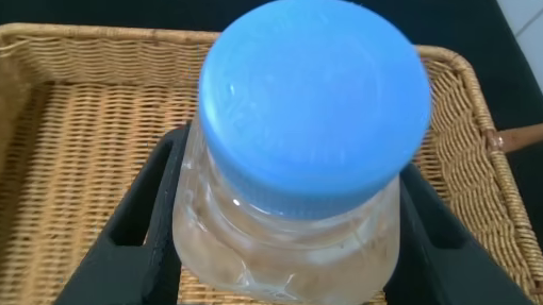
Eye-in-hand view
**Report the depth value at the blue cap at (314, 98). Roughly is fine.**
0.07 m

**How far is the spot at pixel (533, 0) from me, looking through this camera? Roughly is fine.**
0.39 m

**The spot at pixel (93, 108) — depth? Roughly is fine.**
0.31 m

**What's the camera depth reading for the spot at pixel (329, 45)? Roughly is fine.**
0.07 m

